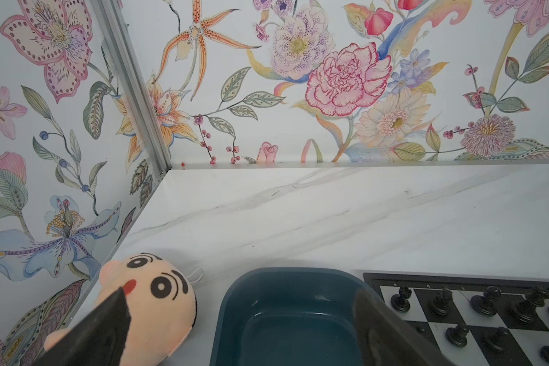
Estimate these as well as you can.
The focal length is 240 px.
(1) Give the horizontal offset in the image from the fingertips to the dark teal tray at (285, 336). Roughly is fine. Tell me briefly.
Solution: Close to 52 mm to the right.
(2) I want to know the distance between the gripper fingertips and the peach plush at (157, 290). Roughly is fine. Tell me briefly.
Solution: roughly 188 mm
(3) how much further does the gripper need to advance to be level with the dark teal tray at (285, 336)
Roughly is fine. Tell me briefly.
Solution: Still 99 mm.
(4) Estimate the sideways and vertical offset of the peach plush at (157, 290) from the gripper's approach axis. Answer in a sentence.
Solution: The gripper should go 86 mm to the left and 128 mm down.
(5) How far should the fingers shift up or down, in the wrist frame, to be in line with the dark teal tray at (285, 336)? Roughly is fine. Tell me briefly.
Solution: A correction of 192 mm down.
